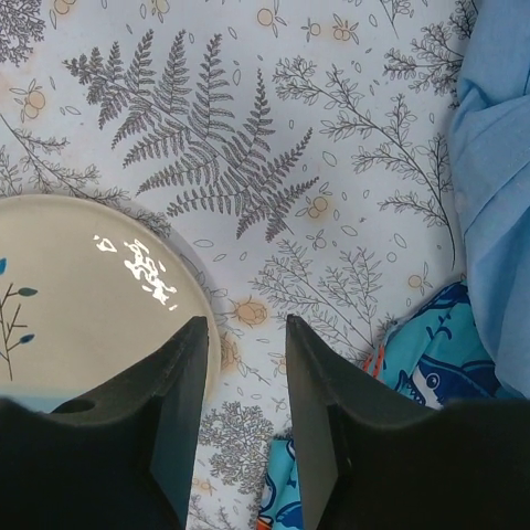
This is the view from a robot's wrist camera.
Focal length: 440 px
> In terms of the image's left and right, which way does the cream-and-light-blue plate at (40, 297) go to reach the shark-print cloth at (438, 354)?
right
> Looking at this image, if the gripper moves 6 cm forward, will the fingertips travel beyond the shark-print cloth at (438, 354)? (yes/no)
yes
